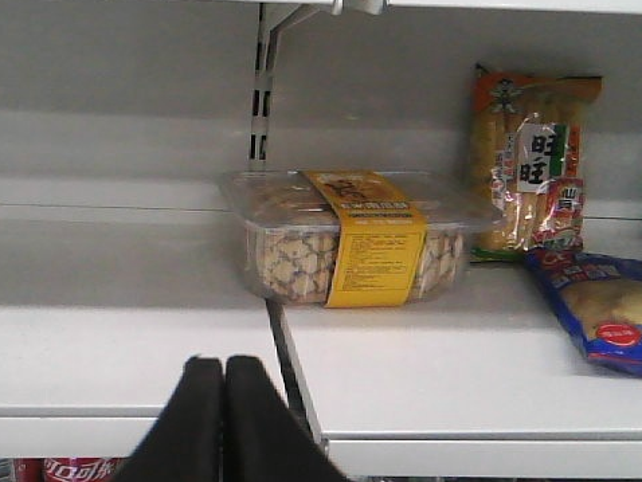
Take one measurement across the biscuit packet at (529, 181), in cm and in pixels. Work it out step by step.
Actual size ≈ 17.8 cm
Endpoints: (524, 251), (538, 77)
Apparent size = √((538 - 524)² + (251 - 77)²) = 175 px
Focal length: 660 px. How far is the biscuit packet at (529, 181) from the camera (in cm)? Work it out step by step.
Distance from the camera = focal length · actual size / apparent size = 660 · 17.8 / 175 = 67.1 cm
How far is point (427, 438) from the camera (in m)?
0.45
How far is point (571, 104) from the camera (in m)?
0.69
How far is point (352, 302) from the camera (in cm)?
58.2
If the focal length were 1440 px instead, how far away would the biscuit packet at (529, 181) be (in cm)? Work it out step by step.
Distance from the camera = focal length · actual size / apparent size = 1440 · 17.8 / 175 = 146.5 cm
